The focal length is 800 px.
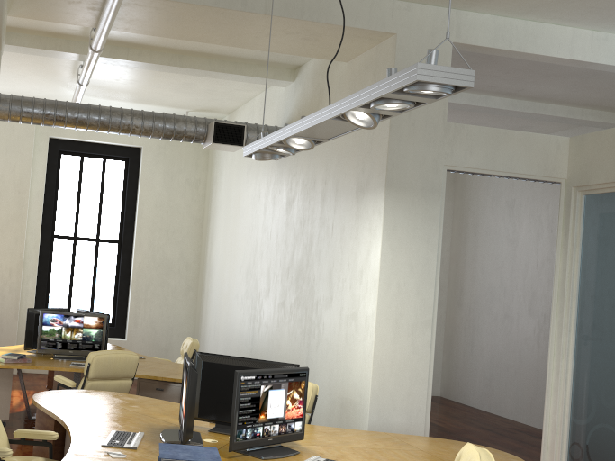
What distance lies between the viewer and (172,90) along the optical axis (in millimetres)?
11236

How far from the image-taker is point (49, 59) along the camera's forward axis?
982cm

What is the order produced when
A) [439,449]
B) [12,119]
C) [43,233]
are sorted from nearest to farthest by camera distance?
[439,449]
[12,119]
[43,233]

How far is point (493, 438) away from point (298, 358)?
3808 millimetres

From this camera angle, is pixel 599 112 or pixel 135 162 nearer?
pixel 599 112

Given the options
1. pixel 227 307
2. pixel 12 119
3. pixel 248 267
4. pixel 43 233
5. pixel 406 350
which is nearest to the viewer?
pixel 406 350

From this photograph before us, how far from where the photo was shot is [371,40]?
7.56 m

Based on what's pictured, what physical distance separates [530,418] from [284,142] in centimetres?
845

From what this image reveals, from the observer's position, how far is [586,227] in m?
7.71

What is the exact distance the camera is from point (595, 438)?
7340mm

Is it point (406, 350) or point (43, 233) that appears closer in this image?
point (406, 350)

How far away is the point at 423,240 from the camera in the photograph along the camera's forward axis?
738 cm

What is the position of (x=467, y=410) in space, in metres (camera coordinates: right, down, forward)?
(2.58, 2.96, 13.76)

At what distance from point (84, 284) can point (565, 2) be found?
625 inches

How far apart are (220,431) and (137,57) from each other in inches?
200

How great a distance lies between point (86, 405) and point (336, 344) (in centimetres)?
267

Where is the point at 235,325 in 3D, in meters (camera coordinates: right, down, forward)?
(-1.02, 1.34, 11.27)

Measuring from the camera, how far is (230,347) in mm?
11427

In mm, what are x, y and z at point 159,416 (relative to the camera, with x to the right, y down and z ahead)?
(-1145, 1454, 6117)

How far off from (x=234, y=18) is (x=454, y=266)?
912cm

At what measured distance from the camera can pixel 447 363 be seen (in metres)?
15.1

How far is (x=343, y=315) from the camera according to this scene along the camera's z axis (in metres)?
7.83

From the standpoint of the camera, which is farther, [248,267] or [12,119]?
[248,267]
